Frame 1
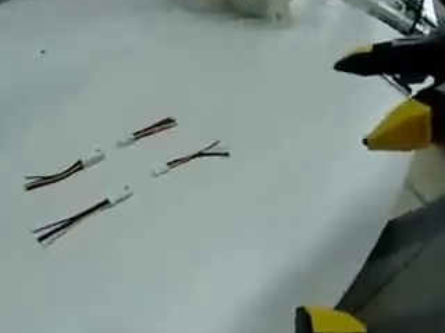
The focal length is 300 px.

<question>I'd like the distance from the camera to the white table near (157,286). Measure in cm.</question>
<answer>22.1</answer>
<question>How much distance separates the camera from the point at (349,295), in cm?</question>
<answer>25.5</answer>
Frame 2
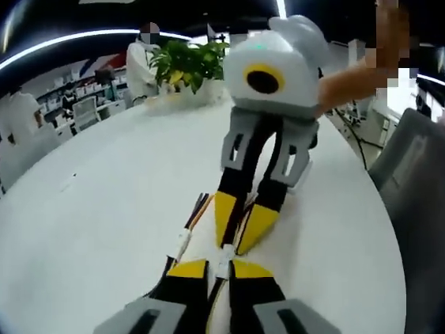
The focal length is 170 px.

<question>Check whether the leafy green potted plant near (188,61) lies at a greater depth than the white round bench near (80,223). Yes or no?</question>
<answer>yes</answer>
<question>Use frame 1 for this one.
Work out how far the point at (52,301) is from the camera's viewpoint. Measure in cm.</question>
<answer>18.6</answer>
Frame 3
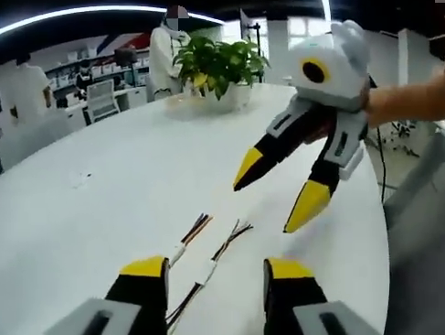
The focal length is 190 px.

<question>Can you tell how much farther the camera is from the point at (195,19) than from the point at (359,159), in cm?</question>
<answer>488.8</answer>
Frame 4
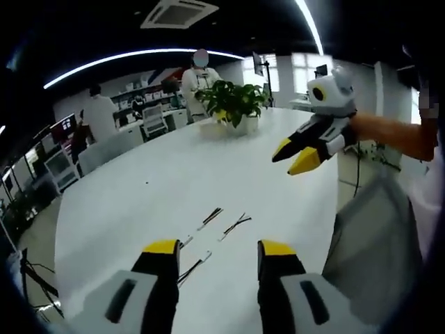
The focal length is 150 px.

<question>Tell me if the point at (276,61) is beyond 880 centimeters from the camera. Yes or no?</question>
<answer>no</answer>
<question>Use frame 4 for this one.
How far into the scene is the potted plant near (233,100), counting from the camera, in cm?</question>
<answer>69.6</answer>
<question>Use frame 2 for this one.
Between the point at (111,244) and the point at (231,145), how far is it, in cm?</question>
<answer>16.8</answer>
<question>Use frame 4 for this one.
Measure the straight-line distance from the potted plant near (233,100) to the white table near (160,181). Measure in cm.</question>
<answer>53.2</answer>
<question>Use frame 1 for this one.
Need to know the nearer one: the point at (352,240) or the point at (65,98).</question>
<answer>point at (352,240)</answer>
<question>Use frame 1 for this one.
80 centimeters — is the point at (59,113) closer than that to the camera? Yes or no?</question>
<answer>yes</answer>
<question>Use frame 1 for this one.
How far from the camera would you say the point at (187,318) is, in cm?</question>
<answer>20.9</answer>
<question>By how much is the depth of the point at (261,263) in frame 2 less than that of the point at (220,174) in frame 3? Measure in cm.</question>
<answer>24.7</answer>
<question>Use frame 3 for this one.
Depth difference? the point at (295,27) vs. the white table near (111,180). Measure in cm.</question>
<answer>405.9</answer>
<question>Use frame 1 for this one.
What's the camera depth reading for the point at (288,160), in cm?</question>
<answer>36.4</answer>
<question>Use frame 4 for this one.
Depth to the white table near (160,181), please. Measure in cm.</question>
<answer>51.9</answer>
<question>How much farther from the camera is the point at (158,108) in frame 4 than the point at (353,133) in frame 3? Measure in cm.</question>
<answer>280.0</answer>
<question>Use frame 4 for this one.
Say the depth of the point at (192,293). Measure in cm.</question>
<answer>18.8</answer>
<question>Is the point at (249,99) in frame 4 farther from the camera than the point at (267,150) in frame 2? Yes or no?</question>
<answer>yes</answer>
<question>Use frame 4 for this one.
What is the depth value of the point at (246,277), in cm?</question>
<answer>20.9</answer>
